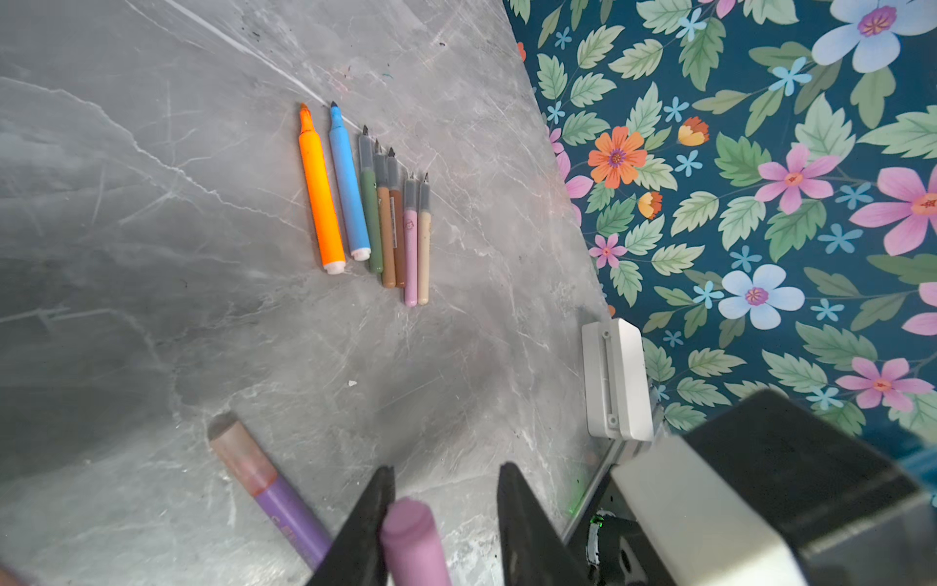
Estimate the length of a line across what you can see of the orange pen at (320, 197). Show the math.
Real size ≈ 12.3 cm
Endpoints: (302, 104), (336, 274)
Size in pixels = √((336 - 302)² + (274 - 104)²) = 173 px
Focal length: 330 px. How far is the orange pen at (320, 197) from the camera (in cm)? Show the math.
Depth = focal length · real size / size in pixels = 330 · 12.3 / 173 = 23.5 cm
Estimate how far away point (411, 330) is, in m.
0.275
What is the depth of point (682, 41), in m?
0.452
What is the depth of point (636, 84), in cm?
49.9
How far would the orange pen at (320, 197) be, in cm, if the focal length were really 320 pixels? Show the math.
Depth = focal length · real size / size in pixels = 320 · 12.3 / 173 = 22.8 cm
